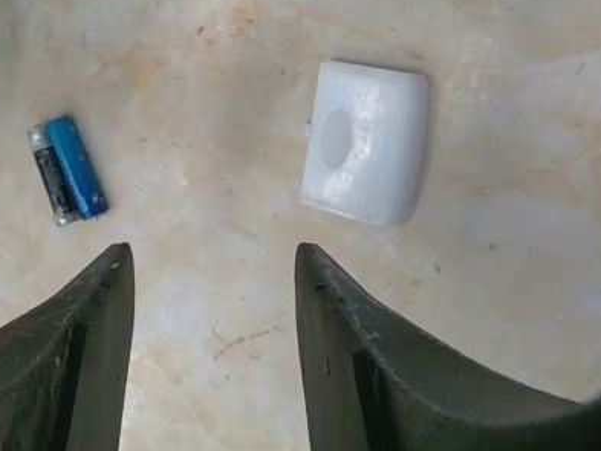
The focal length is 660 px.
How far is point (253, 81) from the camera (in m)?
0.230
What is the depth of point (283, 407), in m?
0.244
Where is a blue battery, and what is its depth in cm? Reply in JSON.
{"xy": [58, 129], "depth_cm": 26.6}
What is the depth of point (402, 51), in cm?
20.5
